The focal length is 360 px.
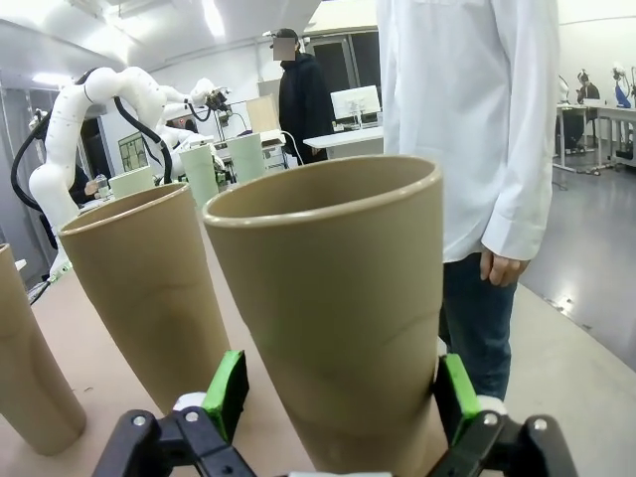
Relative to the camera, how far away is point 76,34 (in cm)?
273.8

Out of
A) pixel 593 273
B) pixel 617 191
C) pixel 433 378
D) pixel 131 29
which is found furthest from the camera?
pixel 131 29

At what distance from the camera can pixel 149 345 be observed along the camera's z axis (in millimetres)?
188

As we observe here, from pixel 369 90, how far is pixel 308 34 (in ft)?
5.084

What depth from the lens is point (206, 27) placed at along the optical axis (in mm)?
4227

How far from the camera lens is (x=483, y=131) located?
1.675 feet

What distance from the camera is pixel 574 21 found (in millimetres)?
3742

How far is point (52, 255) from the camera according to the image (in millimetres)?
3966

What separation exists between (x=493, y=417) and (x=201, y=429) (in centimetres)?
8.0

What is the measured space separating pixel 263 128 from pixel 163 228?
2.665m

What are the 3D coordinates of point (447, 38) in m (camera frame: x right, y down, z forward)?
(0.206, -0.340, 0.467)

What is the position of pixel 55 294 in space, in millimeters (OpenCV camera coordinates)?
(-506, 82, 551)

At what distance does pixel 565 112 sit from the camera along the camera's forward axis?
4001 millimetres

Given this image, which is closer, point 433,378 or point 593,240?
point 433,378

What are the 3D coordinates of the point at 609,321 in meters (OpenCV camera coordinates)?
(1.432, 0.340, 1.300)

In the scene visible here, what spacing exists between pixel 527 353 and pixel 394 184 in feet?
5.101

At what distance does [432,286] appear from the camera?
0.097 m

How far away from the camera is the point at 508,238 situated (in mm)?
513

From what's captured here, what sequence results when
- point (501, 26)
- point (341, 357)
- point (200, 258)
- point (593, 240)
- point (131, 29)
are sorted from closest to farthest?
point (341, 357), point (200, 258), point (501, 26), point (593, 240), point (131, 29)

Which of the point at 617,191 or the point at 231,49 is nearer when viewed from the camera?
the point at 617,191

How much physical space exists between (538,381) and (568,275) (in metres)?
0.931

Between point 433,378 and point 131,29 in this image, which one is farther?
point 131,29

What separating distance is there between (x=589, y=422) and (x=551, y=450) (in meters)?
1.351
